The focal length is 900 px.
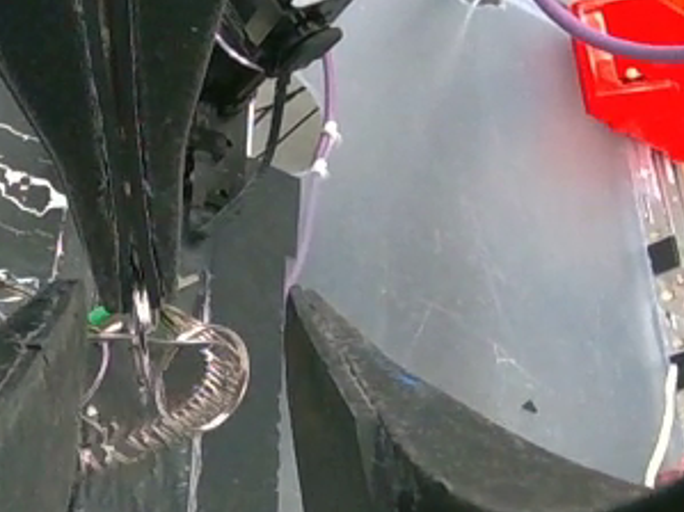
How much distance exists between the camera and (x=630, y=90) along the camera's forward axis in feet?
2.815

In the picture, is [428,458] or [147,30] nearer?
[428,458]

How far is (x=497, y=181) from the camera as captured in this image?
770mm

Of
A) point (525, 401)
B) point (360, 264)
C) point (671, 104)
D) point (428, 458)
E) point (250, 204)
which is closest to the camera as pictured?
point (428, 458)

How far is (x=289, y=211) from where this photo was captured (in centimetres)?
61.0

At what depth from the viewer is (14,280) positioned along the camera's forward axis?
46.9cm

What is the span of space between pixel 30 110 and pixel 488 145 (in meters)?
0.690

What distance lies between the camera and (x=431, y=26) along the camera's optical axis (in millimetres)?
806

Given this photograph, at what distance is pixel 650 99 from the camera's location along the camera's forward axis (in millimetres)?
864

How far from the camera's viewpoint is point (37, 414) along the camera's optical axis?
0.098 meters

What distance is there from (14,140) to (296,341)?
0.420m

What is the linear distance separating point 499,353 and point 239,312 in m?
0.224

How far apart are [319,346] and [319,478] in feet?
0.053

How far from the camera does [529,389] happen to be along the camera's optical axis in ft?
2.259

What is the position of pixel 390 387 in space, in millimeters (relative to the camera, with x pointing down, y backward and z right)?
(14, -100, 5)

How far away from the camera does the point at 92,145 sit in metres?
0.126

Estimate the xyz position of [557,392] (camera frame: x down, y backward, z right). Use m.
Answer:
(0.100, -0.706, 0.156)

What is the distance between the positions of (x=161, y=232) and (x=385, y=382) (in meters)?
0.057

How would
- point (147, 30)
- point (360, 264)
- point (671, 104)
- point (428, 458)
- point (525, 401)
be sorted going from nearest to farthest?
1. point (428, 458)
2. point (147, 30)
3. point (360, 264)
4. point (525, 401)
5. point (671, 104)

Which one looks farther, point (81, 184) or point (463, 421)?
point (81, 184)

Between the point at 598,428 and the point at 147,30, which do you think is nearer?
the point at 147,30

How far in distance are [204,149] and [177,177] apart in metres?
0.445

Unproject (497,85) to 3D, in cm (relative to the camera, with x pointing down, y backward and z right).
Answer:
(-15.4, -83.1, 13.8)
